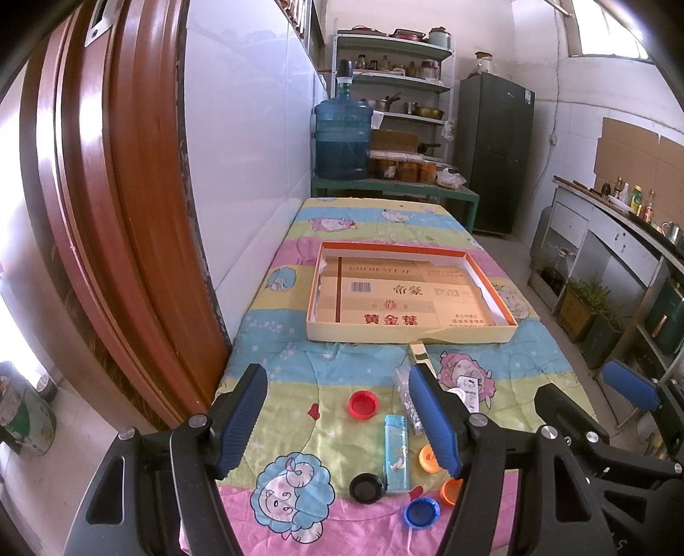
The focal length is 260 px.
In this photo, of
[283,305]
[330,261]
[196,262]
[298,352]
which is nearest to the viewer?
[196,262]

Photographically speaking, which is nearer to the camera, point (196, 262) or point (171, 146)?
point (171, 146)

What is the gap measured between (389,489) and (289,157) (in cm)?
71.3

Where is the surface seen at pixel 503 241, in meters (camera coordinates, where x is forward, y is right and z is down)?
(2.022, 1.505, -0.526)

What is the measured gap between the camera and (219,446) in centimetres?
6.4

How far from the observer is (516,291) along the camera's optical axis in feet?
1.468

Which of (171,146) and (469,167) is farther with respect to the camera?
(469,167)

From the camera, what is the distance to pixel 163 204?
17.5 cm

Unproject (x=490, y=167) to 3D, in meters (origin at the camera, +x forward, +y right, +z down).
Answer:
(1.719, 1.265, -1.099)

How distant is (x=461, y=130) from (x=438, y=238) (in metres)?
1.877

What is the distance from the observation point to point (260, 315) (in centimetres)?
36.8

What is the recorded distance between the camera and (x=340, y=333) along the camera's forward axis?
0.319 m

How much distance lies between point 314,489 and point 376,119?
5.250 ft

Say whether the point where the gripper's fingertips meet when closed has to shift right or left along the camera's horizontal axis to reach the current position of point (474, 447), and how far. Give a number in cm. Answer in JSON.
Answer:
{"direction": "right", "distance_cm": 4.1}

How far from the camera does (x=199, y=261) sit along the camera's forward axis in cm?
24.5

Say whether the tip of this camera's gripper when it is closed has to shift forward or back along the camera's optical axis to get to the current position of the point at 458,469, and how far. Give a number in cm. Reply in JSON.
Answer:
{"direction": "back", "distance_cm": 7.2}

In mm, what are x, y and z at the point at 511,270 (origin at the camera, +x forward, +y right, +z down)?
(1592, 1245, -206)

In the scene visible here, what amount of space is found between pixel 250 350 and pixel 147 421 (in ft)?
1.001

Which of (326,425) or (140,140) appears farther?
(326,425)

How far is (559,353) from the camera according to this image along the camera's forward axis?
308mm

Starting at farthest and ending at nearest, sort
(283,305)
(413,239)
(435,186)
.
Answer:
1. (435,186)
2. (413,239)
3. (283,305)

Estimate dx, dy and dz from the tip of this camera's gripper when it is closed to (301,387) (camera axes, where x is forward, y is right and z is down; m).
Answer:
(0.145, -0.041, 0.062)

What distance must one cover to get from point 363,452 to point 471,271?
39.6cm

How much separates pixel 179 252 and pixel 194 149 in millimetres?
104

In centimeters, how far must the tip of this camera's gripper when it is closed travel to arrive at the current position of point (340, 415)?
14.5

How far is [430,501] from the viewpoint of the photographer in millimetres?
166

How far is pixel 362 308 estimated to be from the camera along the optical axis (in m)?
0.383
